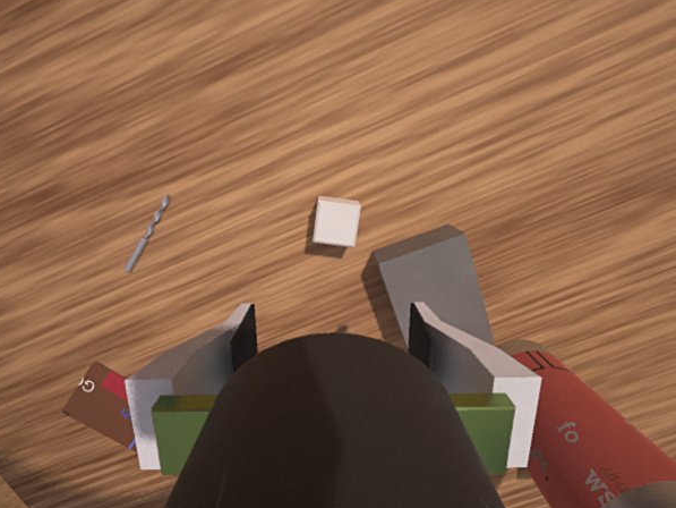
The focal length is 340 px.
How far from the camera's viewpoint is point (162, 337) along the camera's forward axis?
24.3cm

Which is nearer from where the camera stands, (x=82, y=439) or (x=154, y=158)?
(x=154, y=158)

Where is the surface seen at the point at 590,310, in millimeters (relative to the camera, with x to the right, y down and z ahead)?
(179, 39, 248)

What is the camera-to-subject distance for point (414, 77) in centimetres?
20.2

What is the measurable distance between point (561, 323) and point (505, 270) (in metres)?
0.061

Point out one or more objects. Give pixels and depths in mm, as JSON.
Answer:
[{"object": "card", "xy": [103, 405], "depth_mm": 256}, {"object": "bottle", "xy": [595, 451], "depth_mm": 164}, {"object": "block", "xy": [336, 221], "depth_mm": 199}]

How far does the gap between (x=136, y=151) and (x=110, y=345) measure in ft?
0.454

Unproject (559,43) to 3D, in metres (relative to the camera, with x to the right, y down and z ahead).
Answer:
(0.129, -0.122, 0.200)

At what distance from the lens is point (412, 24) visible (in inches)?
7.64

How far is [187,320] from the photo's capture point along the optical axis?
0.788ft

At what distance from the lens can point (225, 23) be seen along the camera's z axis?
7.50 inches

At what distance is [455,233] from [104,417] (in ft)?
0.940

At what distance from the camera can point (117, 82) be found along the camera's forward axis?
19.7 cm

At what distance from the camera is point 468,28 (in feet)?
0.642

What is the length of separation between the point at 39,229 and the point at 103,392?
4.91 inches

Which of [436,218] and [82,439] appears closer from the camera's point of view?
[436,218]

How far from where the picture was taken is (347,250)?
0.230m
